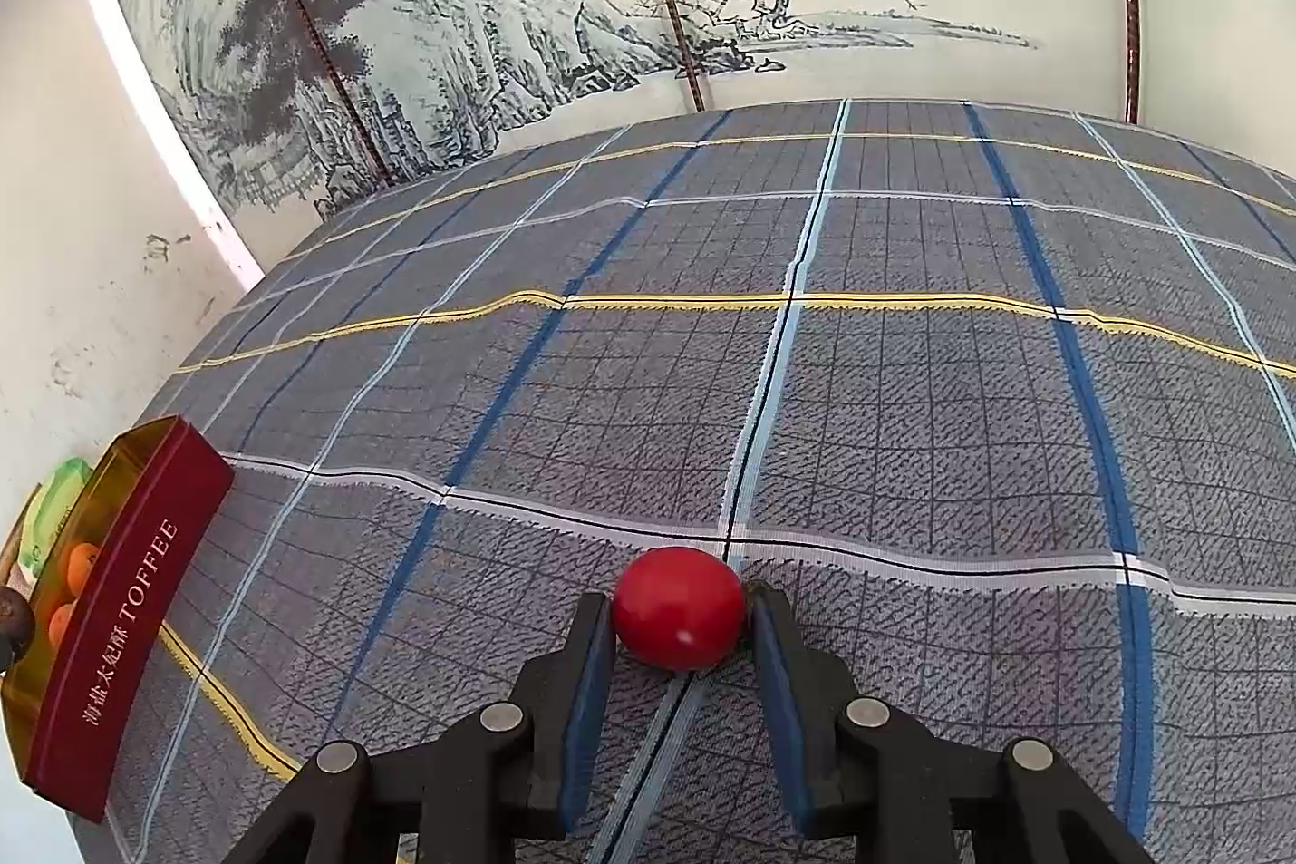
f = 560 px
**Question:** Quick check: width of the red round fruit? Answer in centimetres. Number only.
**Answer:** 2.8

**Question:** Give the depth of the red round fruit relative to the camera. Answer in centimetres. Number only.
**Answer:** 11.0

